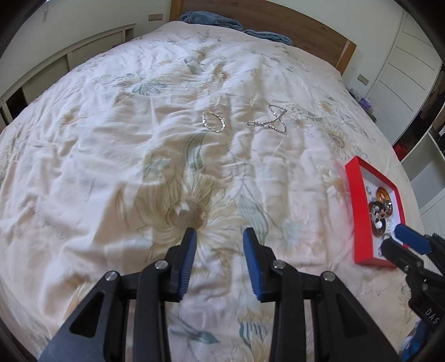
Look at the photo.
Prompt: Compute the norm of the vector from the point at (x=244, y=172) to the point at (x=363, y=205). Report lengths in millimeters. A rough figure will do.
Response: 209 millimetres

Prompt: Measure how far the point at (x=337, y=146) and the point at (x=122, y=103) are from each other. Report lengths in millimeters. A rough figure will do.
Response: 456 millimetres

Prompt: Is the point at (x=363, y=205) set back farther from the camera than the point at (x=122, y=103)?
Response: no

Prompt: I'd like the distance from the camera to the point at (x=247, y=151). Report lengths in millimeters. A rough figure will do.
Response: 261 millimetres

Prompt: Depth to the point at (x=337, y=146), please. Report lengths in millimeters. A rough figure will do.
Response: 320 millimetres

